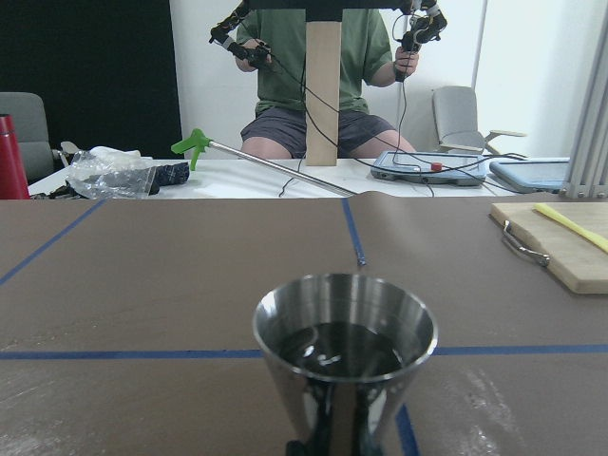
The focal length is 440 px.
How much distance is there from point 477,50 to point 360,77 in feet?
3.613

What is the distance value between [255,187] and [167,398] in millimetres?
841

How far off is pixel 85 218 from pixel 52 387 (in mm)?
377

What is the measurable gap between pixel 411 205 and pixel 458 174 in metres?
0.497

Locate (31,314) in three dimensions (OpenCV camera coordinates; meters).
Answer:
(-0.264, 0.082, 0.426)

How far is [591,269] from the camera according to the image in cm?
46.9

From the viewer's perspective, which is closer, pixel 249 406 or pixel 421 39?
pixel 249 406

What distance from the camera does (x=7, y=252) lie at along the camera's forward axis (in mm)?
554

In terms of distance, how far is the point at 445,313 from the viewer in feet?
1.395

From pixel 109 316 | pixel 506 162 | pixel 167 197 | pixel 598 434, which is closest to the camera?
pixel 598 434

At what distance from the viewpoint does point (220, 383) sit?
338 millimetres

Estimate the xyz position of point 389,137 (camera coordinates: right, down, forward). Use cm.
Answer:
(31.1, -34.0, 161.1)

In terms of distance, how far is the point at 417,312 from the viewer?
0.243 meters

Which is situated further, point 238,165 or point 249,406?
point 238,165

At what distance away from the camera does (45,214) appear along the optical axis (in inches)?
26.61

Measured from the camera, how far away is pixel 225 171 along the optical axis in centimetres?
127.7

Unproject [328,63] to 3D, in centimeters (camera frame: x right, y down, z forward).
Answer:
(6.5, -46.3, 122.1)

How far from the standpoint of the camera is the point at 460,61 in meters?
2.464

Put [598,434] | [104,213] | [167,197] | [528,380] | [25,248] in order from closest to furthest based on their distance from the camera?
1. [598,434]
2. [528,380]
3. [25,248]
4. [104,213]
5. [167,197]

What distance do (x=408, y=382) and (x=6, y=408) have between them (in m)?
0.290

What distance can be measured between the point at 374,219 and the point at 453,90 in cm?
195.3

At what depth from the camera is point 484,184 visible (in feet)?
3.714

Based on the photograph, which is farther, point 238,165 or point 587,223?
point 238,165
